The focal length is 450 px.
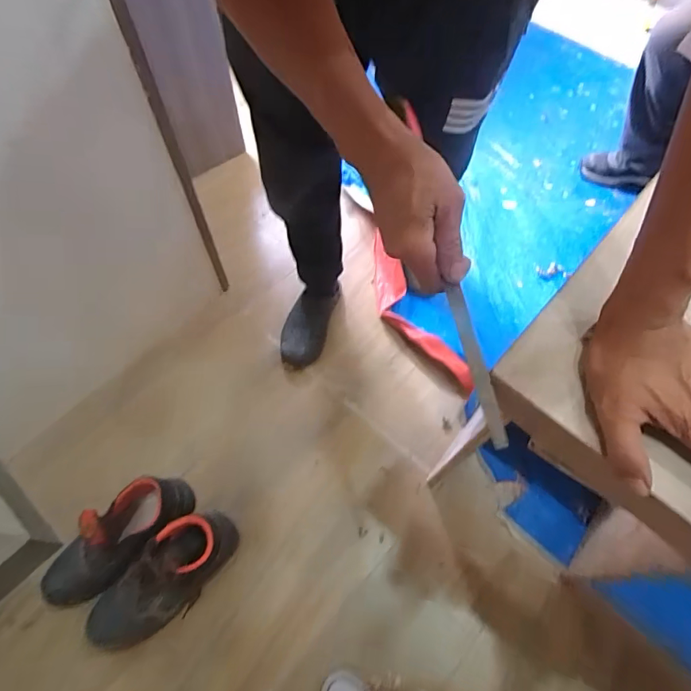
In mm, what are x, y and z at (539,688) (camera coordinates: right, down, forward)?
(320, 566, 745)

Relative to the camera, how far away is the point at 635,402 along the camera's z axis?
0.303 meters

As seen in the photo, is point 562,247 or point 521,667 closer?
point 521,667

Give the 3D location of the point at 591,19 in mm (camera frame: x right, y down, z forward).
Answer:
(1117, -1479, 2052)

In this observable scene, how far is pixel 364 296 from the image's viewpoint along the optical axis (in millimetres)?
1192

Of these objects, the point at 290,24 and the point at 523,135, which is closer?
the point at 290,24

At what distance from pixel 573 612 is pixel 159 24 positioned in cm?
146.1

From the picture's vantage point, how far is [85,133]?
0.637m

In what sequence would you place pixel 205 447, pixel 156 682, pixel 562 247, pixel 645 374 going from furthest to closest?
pixel 562 247
pixel 205 447
pixel 156 682
pixel 645 374

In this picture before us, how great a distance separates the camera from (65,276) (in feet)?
2.627

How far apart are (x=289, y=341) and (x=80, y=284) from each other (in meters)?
0.432

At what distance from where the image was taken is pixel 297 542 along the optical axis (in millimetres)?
854

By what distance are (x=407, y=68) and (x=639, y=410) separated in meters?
0.483

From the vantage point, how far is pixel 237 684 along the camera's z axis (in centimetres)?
72.9

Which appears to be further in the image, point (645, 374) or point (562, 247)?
point (562, 247)

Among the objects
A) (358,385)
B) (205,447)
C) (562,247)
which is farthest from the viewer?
(562,247)

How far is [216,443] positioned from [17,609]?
0.428 meters

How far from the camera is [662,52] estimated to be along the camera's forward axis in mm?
1052

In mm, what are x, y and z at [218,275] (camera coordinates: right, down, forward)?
(-315, -174, 1120)

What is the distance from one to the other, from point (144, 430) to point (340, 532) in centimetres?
51.8

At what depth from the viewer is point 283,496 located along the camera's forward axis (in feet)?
2.940

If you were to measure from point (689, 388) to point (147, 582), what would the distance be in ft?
2.651

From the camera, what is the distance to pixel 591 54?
1708mm
